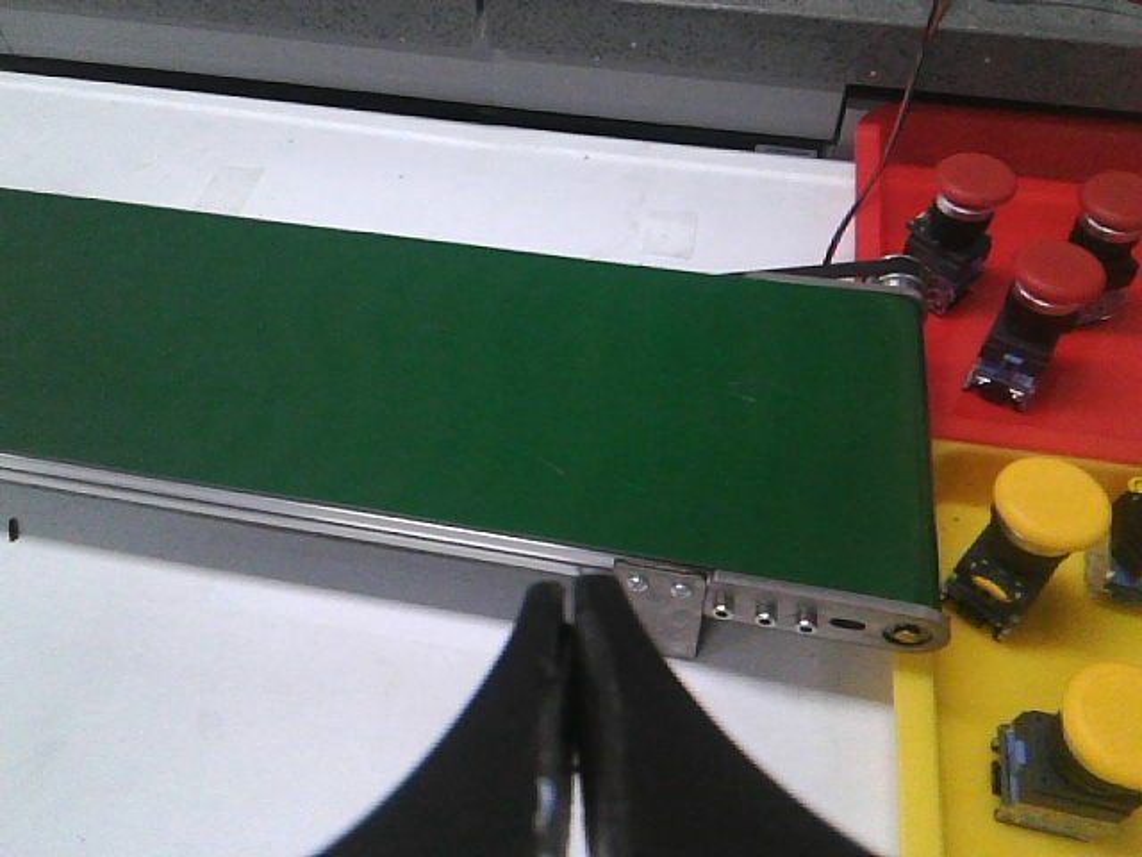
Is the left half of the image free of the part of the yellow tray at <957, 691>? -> yes
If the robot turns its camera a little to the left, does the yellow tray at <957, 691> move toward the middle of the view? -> no
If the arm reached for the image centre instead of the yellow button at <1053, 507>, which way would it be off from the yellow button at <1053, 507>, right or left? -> left
